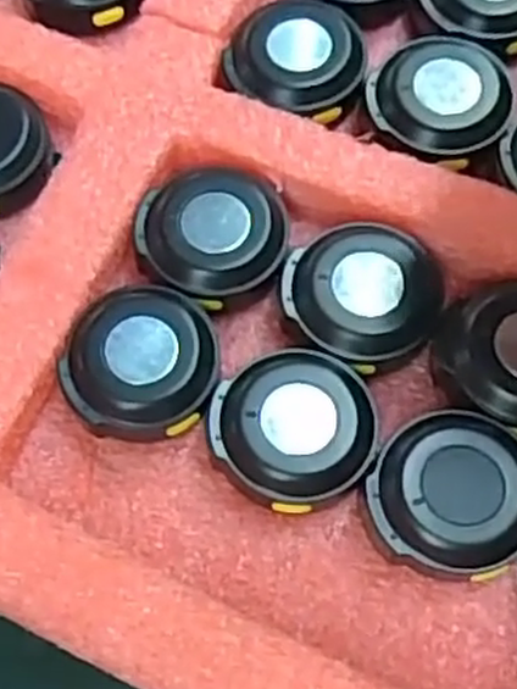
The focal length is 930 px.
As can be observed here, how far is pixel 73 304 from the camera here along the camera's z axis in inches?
7.01

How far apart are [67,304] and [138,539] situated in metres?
0.05

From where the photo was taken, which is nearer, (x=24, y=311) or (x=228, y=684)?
(x=228, y=684)

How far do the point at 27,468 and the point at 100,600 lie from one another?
0.04 m

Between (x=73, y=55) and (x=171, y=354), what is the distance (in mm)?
74

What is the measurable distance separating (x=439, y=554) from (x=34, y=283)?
0.09m

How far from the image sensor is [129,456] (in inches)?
7.04

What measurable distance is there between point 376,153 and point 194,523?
8.4 cm

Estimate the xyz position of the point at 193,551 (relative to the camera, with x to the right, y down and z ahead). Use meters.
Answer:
(-0.012, 0.039, 0.171)

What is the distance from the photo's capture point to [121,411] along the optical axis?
0.17 meters

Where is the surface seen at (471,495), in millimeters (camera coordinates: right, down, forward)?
(37, 27, 167)

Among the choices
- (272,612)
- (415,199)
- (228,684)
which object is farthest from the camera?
(415,199)

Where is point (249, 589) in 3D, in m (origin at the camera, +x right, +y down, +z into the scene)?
(-0.002, 0.045, 0.169)

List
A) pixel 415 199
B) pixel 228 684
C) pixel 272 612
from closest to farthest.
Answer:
pixel 228 684
pixel 272 612
pixel 415 199

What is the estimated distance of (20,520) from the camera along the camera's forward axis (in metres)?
0.16

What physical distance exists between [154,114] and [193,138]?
10 millimetres

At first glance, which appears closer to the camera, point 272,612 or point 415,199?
point 272,612

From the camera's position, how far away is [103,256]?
18.3cm

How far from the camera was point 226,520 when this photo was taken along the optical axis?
0.17 m

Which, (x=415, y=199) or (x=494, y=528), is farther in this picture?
(x=415, y=199)

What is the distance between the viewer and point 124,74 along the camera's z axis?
20.0cm

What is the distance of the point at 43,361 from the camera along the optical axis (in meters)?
0.17

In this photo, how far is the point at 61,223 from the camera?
0.18m
